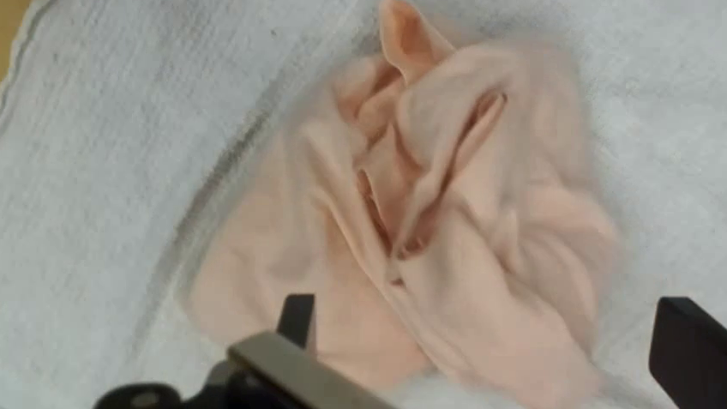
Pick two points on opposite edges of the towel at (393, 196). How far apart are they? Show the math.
Actual size ≈ 18.3 cm
Edges: (262, 157), (608, 260)
Size in pixels = √((608 - 262)² + (260 - 157)²) = 361 px
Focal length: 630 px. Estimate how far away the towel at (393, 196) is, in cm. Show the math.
Depth = focal length · actual size / size in pixels = 630 · 18.3 / 361 = 31.9 cm
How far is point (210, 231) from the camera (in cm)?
32.2
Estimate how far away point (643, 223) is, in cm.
32.2
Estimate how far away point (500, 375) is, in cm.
33.2
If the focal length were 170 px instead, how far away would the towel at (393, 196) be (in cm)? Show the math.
Depth = focal length · actual size / size in pixels = 170 · 18.3 / 361 = 8.6 cm
